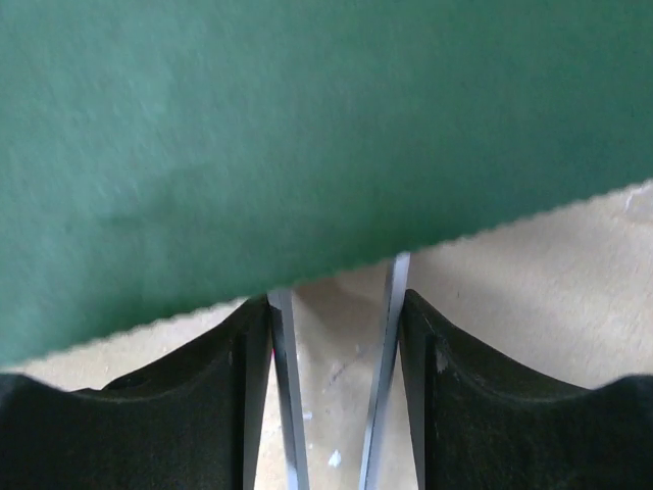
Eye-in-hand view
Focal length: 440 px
Estimate how far from the lens point 518,351 is. Measure in cm. Answer in JSON.
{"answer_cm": 15.8}
Estimate how far from the lens point 607,360 is. Measure in cm. Answer in JSON.
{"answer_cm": 15.4}
Estimate how far from the lens point 284,366 is. Measure in cm. Answer in JSON.
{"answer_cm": 14.8}
Estimate how far from the lens point 197,378 is. Measure in cm. Answer in JSON.
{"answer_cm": 7.6}
Estimate how far from the lens point 169,373 is. Measure in cm. Answer in JSON.
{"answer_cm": 7.9}
Estimate how far from the lens point 417,424 is. Measure in cm. Answer in JSON.
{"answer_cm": 11.0}
Range to point 380,264? Measure in cm. Answer in JSON.
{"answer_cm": 16.0}
